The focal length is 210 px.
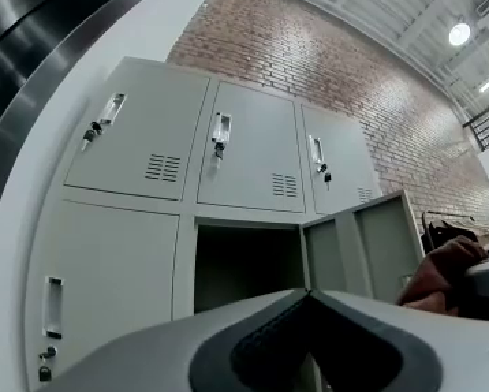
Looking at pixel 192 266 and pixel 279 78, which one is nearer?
pixel 192 266

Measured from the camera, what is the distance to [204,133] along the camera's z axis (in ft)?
1.706

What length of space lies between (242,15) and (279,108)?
5.957 ft

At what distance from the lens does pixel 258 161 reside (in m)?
0.527

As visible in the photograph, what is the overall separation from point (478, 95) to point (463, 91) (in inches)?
19.69

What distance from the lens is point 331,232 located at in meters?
0.414

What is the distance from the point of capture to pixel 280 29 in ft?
5.700

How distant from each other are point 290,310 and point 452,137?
410.6cm

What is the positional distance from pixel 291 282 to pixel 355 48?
3.191 metres

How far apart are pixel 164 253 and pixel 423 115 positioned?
3.282m

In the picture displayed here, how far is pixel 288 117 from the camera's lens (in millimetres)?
625

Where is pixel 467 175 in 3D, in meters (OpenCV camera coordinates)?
(3.166, -0.280, 1.857)

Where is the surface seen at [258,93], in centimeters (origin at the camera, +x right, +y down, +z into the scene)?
(3.5, -33.5, 63.6)

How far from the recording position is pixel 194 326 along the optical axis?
71 mm

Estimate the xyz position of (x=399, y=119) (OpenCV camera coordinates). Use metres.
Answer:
(1.618, -0.840, 1.705)

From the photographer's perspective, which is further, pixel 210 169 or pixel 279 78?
pixel 279 78

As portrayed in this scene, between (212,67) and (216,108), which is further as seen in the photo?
(212,67)

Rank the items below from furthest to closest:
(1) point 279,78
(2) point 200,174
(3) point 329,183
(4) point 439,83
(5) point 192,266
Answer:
(4) point 439,83
(1) point 279,78
(3) point 329,183
(2) point 200,174
(5) point 192,266

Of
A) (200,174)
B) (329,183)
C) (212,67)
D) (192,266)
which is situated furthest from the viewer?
(212,67)

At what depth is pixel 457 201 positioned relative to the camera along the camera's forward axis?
4.847ft

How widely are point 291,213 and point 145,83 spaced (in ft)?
1.754

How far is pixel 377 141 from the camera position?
1.406 meters

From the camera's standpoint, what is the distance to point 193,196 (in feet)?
1.478
